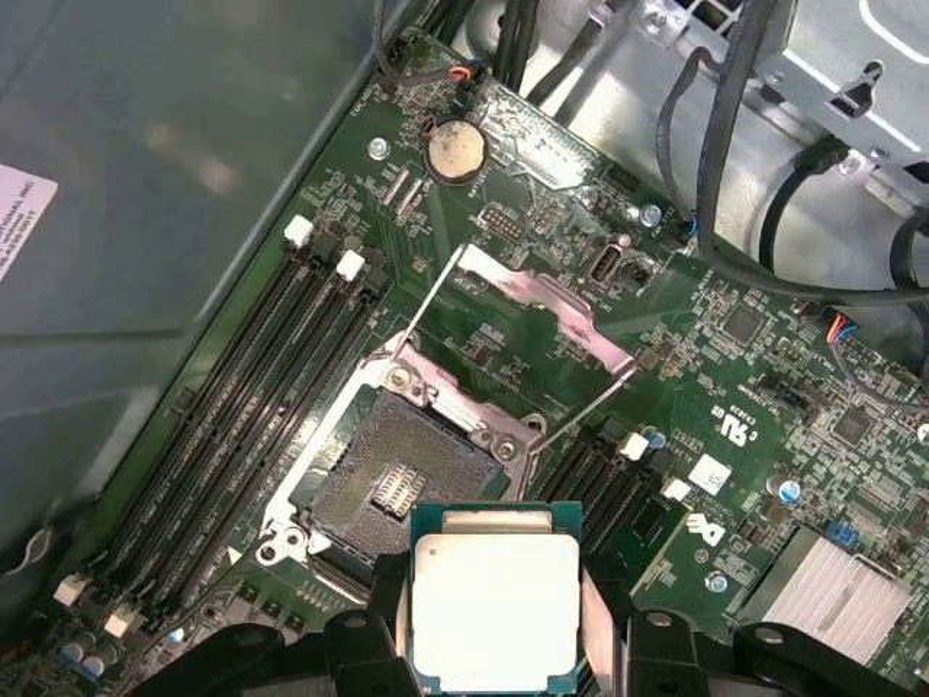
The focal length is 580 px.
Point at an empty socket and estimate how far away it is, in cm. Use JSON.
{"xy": [385, 487], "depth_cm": 21.3}
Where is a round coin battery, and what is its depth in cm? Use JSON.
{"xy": [453, 150], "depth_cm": 20.2}
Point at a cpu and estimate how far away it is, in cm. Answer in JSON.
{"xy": [494, 612], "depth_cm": 14.2}
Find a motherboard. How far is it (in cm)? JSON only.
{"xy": [755, 365], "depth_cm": 21.6}
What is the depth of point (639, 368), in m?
0.21
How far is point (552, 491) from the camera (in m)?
0.21
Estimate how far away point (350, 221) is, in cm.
20.8
